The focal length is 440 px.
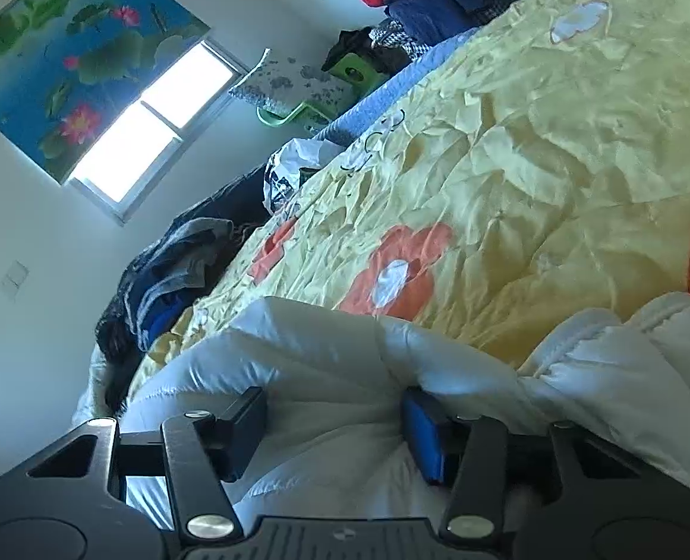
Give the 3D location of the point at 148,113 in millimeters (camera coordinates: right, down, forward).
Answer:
(-1057, -908, 2115)

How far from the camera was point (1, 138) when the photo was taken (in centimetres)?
170.2

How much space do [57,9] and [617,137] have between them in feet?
9.328

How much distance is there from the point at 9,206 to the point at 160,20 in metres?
1.338

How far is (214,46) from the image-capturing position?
2257 mm

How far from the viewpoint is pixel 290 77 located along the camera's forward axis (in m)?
2.049

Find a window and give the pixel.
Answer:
[153,123]

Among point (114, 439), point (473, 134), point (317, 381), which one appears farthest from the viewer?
point (473, 134)

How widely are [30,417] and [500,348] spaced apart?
238.2 centimetres

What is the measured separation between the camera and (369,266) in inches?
11.92

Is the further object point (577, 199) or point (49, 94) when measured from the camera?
point (49, 94)

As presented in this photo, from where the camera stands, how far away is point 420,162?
0.345 meters

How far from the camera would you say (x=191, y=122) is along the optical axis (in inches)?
86.38

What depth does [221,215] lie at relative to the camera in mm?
986

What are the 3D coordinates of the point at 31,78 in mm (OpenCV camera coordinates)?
(-1686, -1108, 1760)

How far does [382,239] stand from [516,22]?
0.993 feet

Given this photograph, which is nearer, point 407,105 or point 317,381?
point 317,381

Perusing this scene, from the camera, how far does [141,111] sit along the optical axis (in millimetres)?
2094
